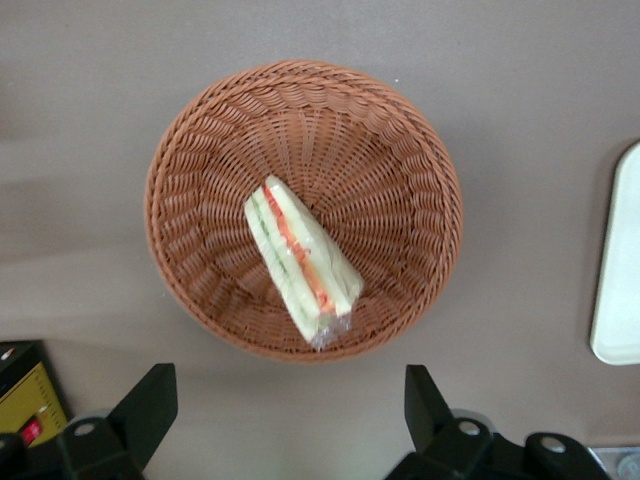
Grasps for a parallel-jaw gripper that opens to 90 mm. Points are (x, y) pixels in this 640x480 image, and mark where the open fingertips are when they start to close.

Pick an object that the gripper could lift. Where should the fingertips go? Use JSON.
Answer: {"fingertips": [[276, 316], [349, 255]]}

